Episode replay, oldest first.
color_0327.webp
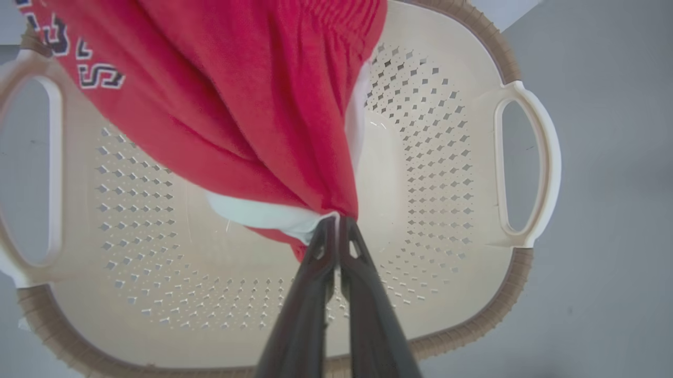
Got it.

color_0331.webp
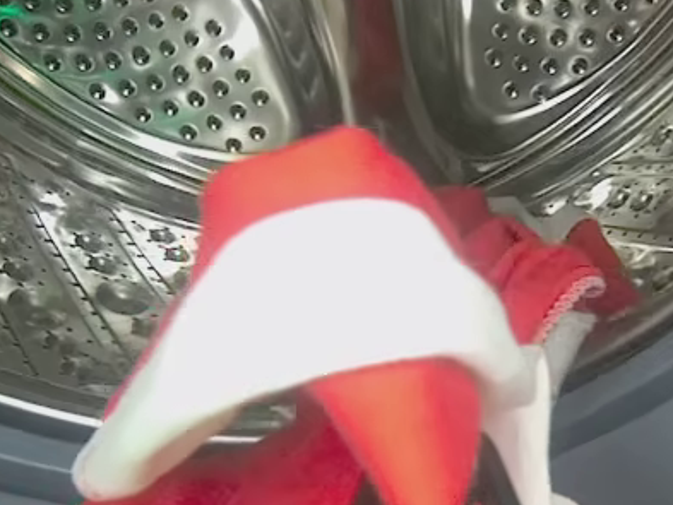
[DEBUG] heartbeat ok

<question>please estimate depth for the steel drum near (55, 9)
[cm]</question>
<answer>44.7</answer>
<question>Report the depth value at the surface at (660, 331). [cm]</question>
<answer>21.2</answer>
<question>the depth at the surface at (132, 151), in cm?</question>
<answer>47.1</answer>
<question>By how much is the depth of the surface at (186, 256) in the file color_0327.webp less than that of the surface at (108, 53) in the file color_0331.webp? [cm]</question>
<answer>21.0</answer>
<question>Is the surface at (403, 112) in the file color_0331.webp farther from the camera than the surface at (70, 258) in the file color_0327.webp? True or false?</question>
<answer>True</answer>
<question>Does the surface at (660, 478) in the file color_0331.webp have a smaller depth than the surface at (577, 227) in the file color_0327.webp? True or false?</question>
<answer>True</answer>
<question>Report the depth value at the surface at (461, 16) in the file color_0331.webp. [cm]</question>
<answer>45.1</answer>
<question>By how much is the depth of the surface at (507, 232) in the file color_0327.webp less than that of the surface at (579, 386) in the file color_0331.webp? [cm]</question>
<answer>5.1</answer>
